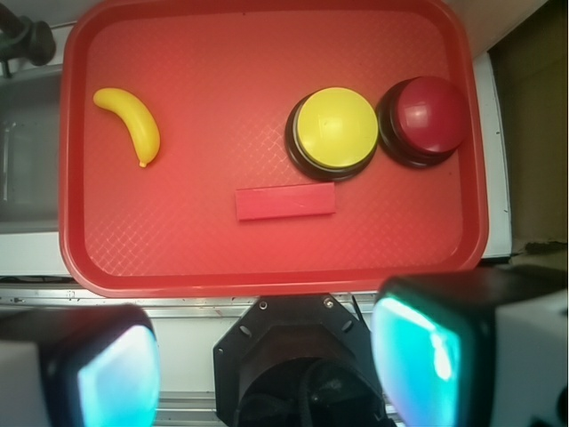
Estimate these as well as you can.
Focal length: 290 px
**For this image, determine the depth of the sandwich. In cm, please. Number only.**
no sandwich in view

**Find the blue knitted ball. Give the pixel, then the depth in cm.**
not in this picture

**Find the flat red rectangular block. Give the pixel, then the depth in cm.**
(284, 201), 28.7 cm

